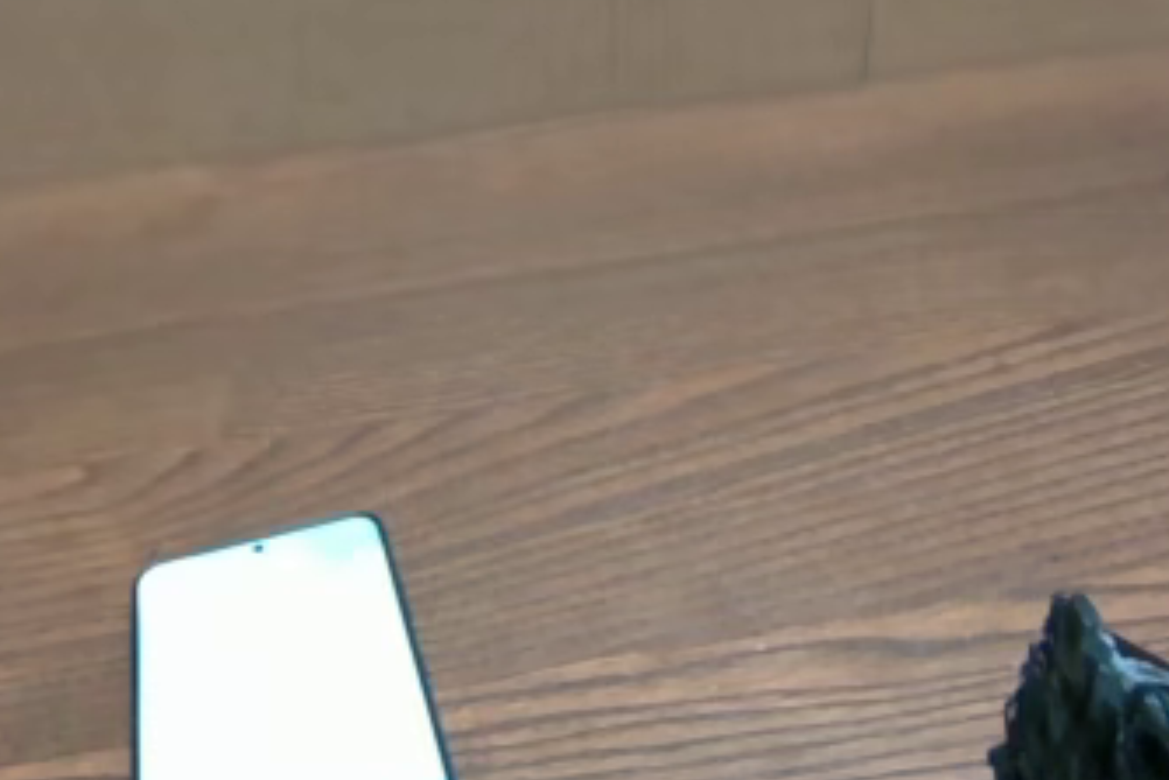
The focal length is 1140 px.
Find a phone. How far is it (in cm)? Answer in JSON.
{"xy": [295, 778], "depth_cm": 27.0}
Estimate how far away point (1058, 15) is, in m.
0.650
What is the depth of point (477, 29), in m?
0.605
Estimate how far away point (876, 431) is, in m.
0.380
